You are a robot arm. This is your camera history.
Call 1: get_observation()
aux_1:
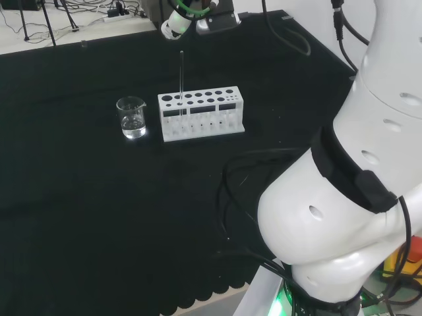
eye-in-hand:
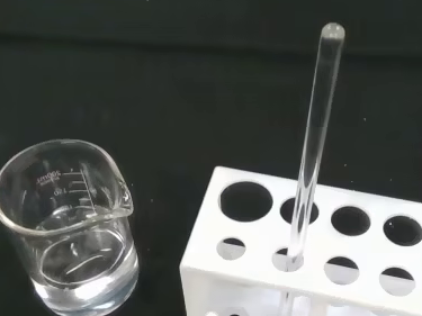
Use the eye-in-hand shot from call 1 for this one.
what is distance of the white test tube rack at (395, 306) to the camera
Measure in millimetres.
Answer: 330 millimetres
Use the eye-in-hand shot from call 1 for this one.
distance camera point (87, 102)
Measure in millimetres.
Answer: 558 millimetres
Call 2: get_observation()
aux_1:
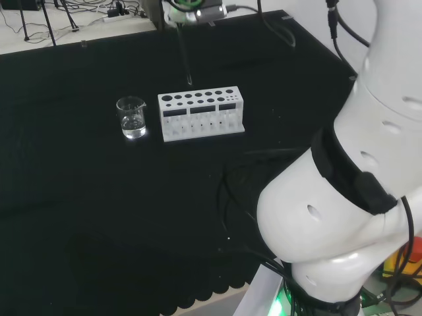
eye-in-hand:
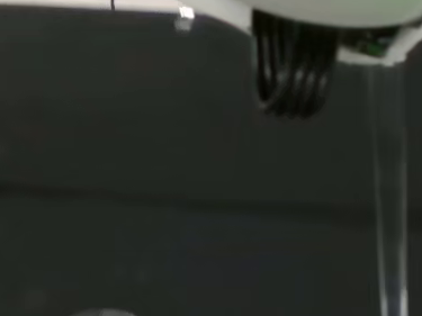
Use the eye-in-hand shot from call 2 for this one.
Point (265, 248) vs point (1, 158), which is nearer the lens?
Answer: Point (265, 248)
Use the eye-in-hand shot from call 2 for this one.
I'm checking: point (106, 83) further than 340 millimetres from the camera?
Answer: Yes
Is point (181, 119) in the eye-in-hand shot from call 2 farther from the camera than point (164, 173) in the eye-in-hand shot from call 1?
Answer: Yes
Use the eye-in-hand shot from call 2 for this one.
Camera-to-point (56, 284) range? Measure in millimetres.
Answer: 533 millimetres
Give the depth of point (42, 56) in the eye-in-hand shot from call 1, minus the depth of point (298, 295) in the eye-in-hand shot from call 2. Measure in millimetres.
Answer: 84 millimetres
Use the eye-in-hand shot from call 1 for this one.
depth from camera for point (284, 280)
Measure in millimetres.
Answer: 343 millimetres
